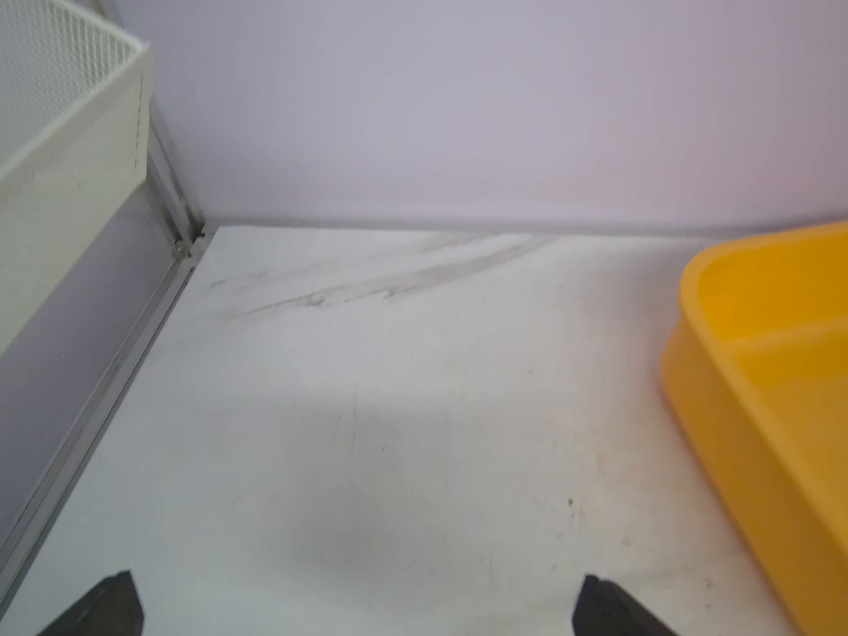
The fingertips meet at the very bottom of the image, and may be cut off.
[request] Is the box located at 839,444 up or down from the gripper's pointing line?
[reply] down
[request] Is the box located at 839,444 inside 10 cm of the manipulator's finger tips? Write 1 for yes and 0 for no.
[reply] 0
